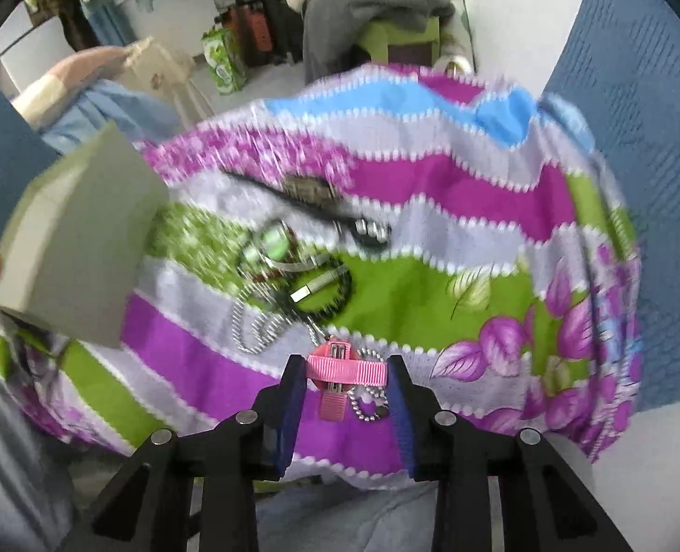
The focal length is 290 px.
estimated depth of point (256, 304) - 200 millimeters
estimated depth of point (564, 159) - 174 millimeters
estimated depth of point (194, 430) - 153 millimeters
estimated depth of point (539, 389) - 145 millimeters
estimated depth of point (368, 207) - 227 millimeters
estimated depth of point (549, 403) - 138 millimeters
